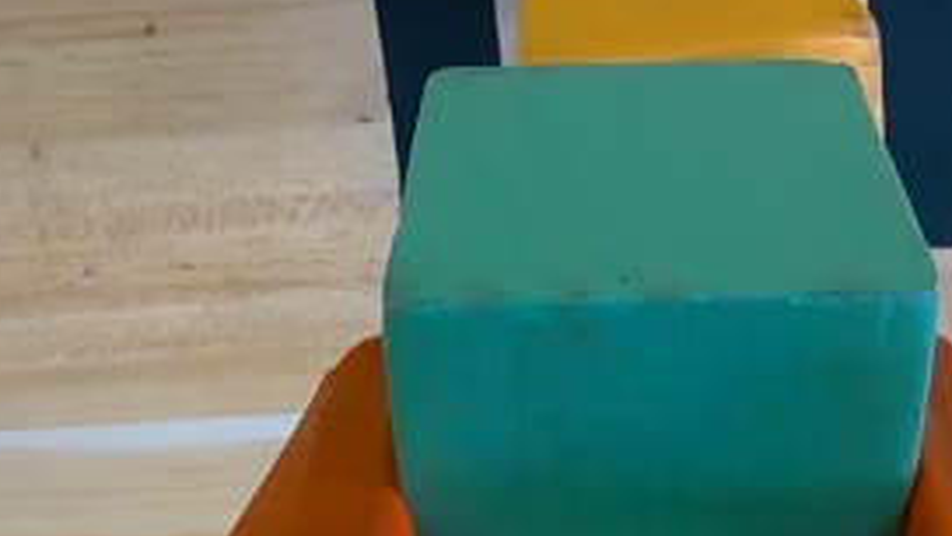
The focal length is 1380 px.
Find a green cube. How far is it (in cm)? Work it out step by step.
Location: (659, 362)
Endpoints: (386, 371), (932, 371)
Size in pixels = 932 - 386 = 546 px
Actual size ≈ 4.0 cm
Distance = focal length * actual size / size in pixels = 1380 * 4.0 / 546 = 10.1 cm
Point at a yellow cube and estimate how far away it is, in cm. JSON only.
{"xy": [698, 1], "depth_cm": 16.6}
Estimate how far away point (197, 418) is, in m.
0.271
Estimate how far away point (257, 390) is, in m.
0.268
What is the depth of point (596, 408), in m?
0.103
